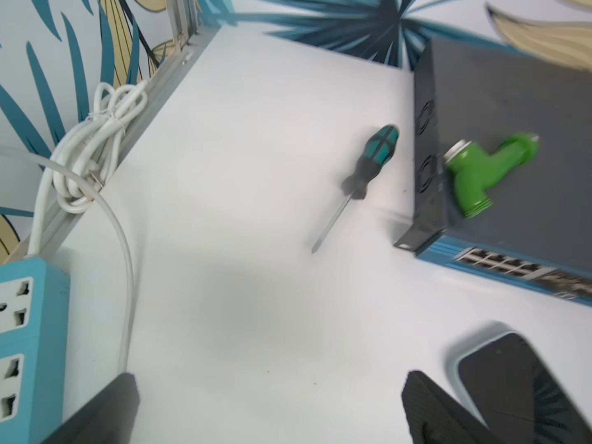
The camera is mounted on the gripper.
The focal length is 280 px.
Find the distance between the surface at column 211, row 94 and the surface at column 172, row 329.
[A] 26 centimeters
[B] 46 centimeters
[A]
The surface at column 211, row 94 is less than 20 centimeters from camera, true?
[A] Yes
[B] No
[B]
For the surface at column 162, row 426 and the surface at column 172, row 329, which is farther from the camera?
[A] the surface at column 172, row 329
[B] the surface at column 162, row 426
[A]
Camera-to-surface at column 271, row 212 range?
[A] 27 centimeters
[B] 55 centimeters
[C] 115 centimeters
[A]
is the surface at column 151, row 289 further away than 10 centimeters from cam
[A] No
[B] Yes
[B]
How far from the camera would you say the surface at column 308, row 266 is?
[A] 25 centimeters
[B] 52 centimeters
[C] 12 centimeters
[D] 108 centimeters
[A]
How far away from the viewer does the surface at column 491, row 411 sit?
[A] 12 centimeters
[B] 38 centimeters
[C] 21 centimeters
[C]
